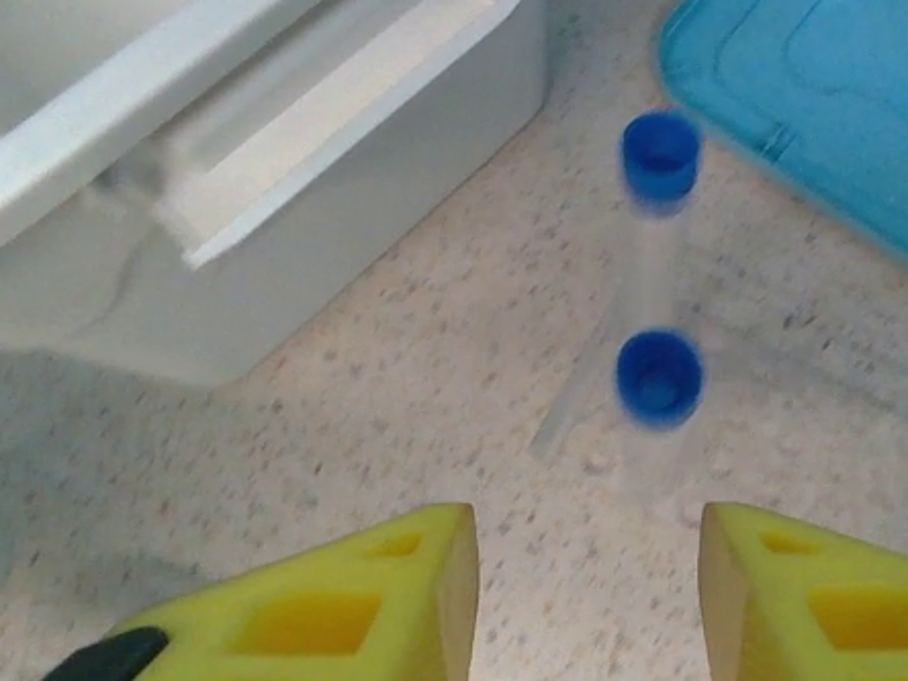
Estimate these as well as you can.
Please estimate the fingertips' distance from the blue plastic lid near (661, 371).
The Euclidean distance from the gripper fingertips to the blue plastic lid near (661, 371) is 0.046 m.
